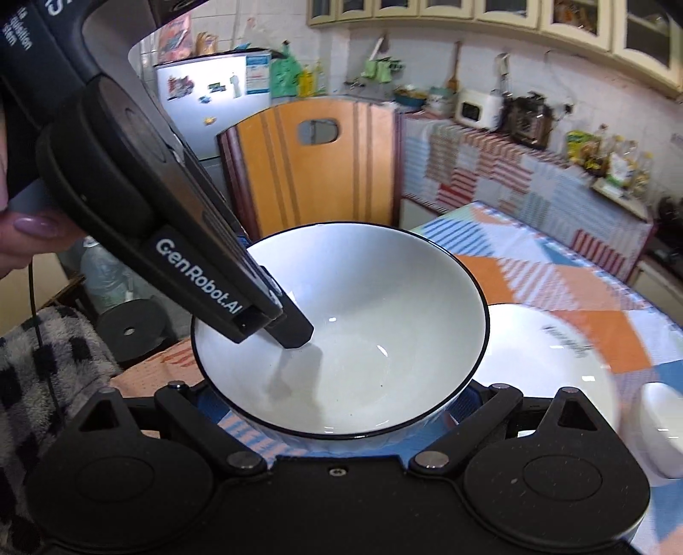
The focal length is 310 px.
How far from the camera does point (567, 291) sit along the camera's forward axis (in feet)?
1.363

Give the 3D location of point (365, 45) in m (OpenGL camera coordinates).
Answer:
(0.210, 1.817, -1.752)

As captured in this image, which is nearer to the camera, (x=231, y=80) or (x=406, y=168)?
(x=231, y=80)

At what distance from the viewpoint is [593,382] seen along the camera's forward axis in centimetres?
24.2

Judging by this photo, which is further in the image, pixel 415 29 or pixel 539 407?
pixel 415 29

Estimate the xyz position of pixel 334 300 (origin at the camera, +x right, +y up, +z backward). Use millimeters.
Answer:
(-1, -1, -155)

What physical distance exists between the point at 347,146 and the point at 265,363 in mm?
577

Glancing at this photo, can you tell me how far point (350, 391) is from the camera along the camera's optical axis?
0.126 metres

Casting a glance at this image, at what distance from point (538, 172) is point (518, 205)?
0.602 ft

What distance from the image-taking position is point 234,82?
940mm

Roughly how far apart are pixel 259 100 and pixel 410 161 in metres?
0.841

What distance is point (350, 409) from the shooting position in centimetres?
11.8

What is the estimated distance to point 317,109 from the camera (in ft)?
1.741

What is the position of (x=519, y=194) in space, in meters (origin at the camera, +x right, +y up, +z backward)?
(0.782, 0.439, -1.147)

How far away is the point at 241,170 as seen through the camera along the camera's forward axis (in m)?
0.481

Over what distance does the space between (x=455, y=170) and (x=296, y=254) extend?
1.451 m

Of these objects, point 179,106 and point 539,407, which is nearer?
point 539,407

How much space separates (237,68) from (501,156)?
3.669 feet

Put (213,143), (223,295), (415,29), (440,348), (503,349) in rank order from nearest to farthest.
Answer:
(223,295) < (440,348) < (503,349) < (213,143) < (415,29)

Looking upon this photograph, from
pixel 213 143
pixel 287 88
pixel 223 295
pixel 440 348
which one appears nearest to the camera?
pixel 223 295

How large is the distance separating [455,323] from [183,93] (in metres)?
1.213

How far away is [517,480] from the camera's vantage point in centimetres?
4.5

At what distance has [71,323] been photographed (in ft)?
0.924
